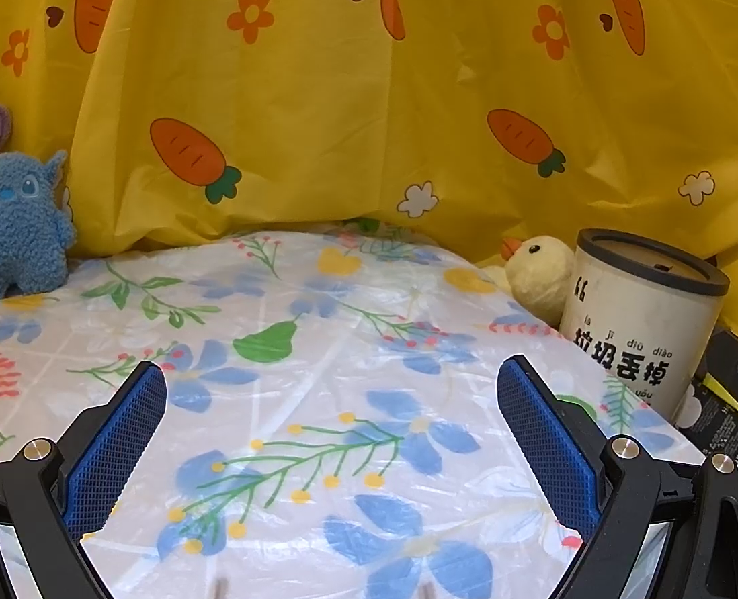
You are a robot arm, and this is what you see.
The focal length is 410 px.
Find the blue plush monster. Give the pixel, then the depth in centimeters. (x=11, y=229), 36 cm
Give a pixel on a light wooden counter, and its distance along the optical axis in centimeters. I don't see any light wooden counter in this image.
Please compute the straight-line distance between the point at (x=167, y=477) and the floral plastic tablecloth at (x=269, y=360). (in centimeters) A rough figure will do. 16 cm
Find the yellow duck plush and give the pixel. (x=538, y=273)
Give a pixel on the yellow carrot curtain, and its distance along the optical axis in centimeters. (x=337, y=58), 46 cm
